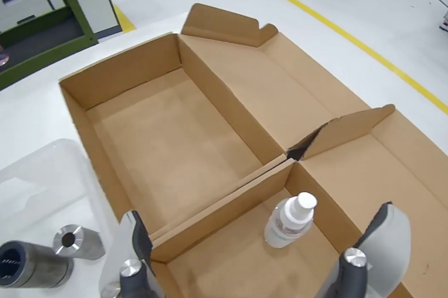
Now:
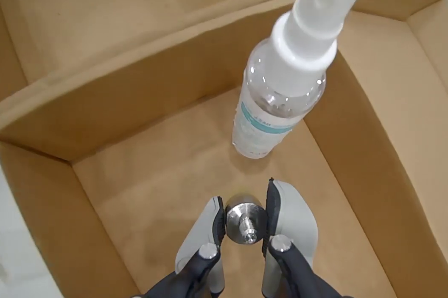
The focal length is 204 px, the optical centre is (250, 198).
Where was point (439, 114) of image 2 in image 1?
[406, 195]
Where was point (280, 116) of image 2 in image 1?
[291, 235]
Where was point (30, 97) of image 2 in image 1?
[161, 235]
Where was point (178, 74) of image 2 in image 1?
[231, 207]
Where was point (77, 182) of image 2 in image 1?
[171, 275]
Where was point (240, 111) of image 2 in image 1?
[268, 227]
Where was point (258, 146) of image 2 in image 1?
[281, 243]
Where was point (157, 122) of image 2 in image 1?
[216, 231]
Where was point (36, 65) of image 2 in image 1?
[142, 203]
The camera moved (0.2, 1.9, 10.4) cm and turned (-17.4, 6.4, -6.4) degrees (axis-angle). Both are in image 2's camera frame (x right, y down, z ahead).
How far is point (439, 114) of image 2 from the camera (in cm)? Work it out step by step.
Match in image 1: (406, 195)
Lens distortion: too large to triangulate
Depth ≈ 19.7 cm
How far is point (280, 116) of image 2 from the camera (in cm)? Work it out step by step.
Match in image 1: (291, 235)
Lens distortion: small
Without the rotation = (291, 235) rotated by (17.4, -6.4, 6.4) degrees = (266, 175)
Disparity in y = 175 - 116 = 59 px
Pixels from centre = 175 - 198 = -23 px
Depth = (focal length × move down - pixels from centre × move ahead) / disparity = (204 × 1.9 - (-23) × 10.4) / 59 = (387.6 - (-239.2)) / 59 = 626.8 / 59 = 10.6 cm
